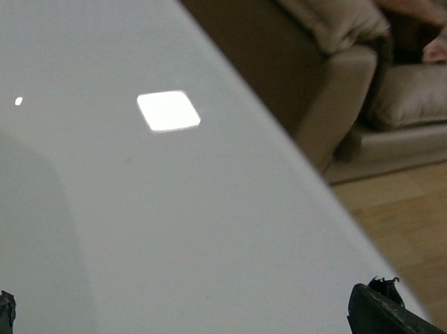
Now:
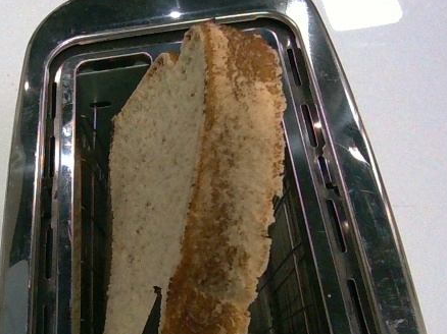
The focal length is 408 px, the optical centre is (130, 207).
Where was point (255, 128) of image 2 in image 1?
out of view
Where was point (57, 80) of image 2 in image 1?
out of view
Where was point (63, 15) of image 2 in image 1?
out of view
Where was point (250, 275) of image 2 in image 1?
moved
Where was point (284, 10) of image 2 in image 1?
out of view
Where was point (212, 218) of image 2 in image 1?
moved
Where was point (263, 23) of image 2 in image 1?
out of view
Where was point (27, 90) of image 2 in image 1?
out of view
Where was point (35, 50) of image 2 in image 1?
out of view
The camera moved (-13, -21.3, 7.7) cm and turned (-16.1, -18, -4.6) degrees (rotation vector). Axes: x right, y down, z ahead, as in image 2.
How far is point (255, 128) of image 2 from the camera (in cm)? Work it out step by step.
Match in image 1: out of view, so can't triangulate
Depth ≈ 8.0 cm
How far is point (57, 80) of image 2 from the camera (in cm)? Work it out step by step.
Match in image 1: out of view, so can't triangulate
Depth ≈ 19.9 cm
